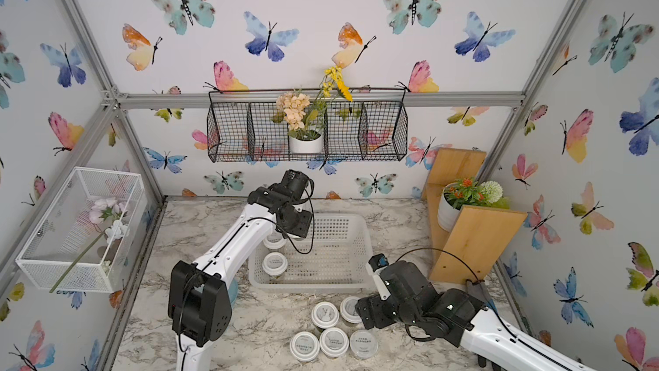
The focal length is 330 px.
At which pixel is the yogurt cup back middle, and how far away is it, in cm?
(324, 314), 87.1 cm
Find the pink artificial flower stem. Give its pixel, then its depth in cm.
(108, 216), 76.6 cm
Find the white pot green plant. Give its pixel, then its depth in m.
(454, 195), 0.943 m
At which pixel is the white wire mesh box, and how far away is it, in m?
(92, 229), 0.750 m
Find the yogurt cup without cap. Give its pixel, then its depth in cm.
(363, 344), 83.8 cm
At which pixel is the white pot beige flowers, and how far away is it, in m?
(303, 114), 0.838 m
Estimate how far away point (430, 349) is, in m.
0.880
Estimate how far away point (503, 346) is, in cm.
48.0
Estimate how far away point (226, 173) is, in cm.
119.5
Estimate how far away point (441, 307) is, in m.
0.544
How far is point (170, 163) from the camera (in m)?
1.155
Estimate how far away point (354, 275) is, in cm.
100.9
